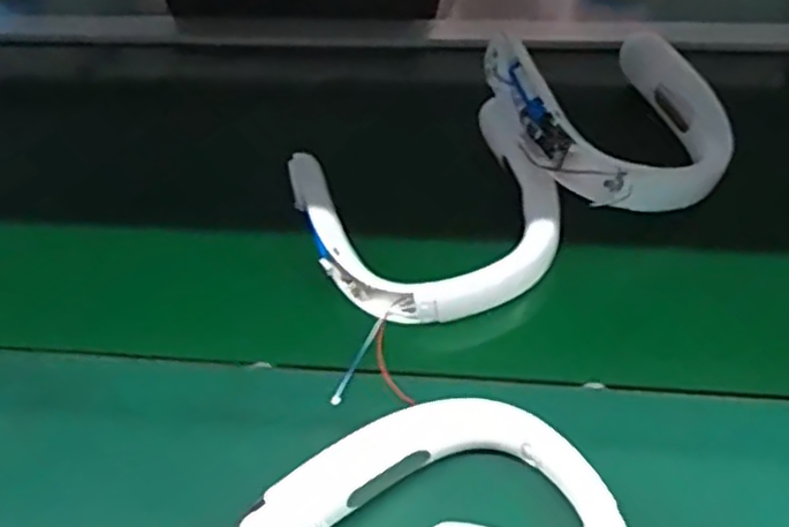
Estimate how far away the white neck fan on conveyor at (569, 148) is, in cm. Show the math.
Endpoints: (512, 115), (728, 117)
Actual size ≈ 18.6 cm
Size in the image = √((728 − 512)² + (117 − 115)²) = 216 px
Focal length ≈ 780 px
Depth = focal length × actual size ÷ size in the image = 780 × 18.6 ÷ 216 = 67.2 cm
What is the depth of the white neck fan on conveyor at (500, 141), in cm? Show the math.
Endpoints: (318, 254), (557, 186)
Actual size ≈ 20.5 cm
Size in the image = √((557 − 318)² + (254 − 186)²) = 248 px
Depth = focal length × actual size ÷ size in the image = 780 × 20.5 ÷ 248 = 64.5 cm
